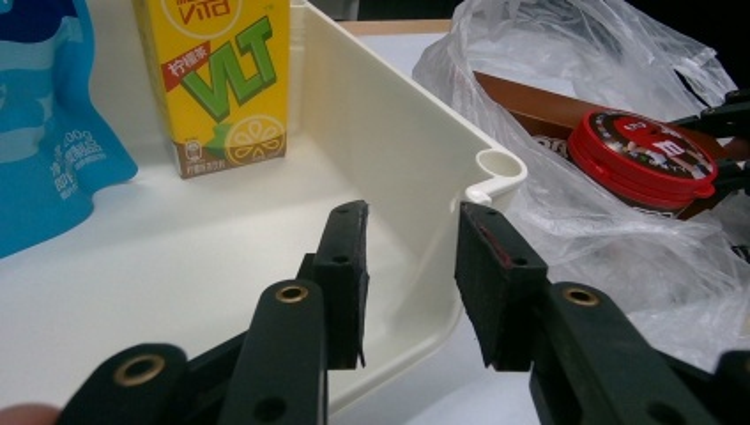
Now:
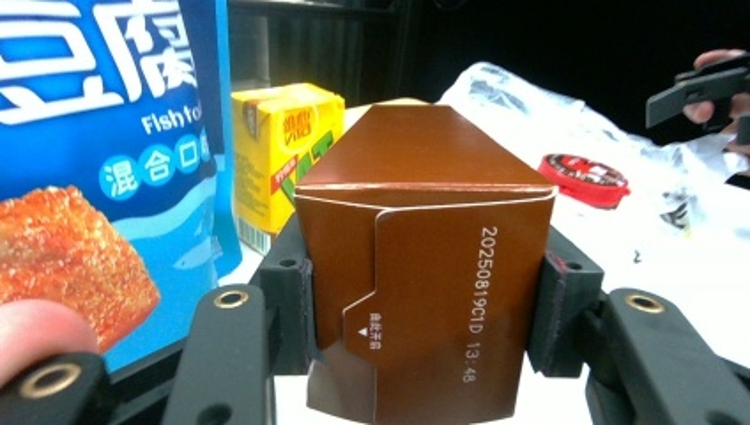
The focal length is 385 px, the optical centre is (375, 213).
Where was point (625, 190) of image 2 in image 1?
[702, 186]
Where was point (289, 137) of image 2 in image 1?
[188, 11]
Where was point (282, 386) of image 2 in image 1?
[85, 340]
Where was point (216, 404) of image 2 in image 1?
on the gripper
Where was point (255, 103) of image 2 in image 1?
out of view
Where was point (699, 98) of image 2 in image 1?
out of view
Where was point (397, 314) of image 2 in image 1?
out of view
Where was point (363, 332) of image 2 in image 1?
out of view
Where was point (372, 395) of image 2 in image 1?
out of view
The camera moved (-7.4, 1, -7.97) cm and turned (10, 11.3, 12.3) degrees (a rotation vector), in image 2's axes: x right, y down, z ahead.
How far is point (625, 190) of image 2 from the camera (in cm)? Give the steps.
In image 1: (702, 186)
Lens distortion: small
Corrected for the turn = (702, 186) rotated by (-10, -11.3, -12.3) degrees = (582, 200)
Parallax in x = 582 − 625 = -43 px
Pixels from centre = 582 − 375 = 207 px
Depth = (focal length × move right − pixels from centre × move ahead) ÷ parallax = (385 × (-7.4) − 207 × (-7.97)) ÷ (-43) = (-2849 − (-1649.79)) ÷ (-43) = -1199.21 ÷ (-43) = 27.9 cm
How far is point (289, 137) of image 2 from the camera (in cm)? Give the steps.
In image 1: (188, 11)
Lens distortion: small
Corrected for the turn = (188, 11) rotated by (-10, -11.3, -12.3) degrees = (64, 124)
Parallax in x = 64 − 289 = -225 px
Pixels from centre = 64 − 375 = -311 px
Depth = (focal length × move right − pixels from centre × move ahead) ÷ parallax = (385 × (-7.4) − (-311) × (-7.97)) ÷ (-225) = (-2849 − 2478.67) ÷ (-225) = -5327.67 ÷ (-225) = 23.7 cm
